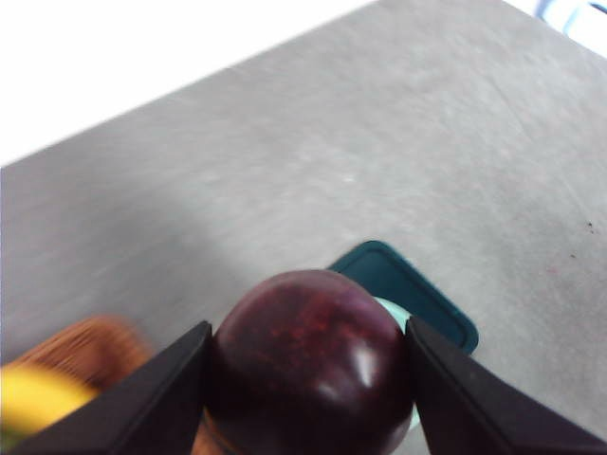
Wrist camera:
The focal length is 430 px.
Suppose a depth sensor read the banana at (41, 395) as exactly as far away as the dark maroon plum, and the reading for the dark maroon plum was accurate. Was the reading for the banana too low or too high? too low
Moving the banana away from the photo's centre by pushing: which side is the pusher on, left or right? right
To help someone find the banana, should I tell them to look right of the dark maroon plum in the image? no
Would it be correct to say the banana sits farther from the lens than the dark maroon plum? yes
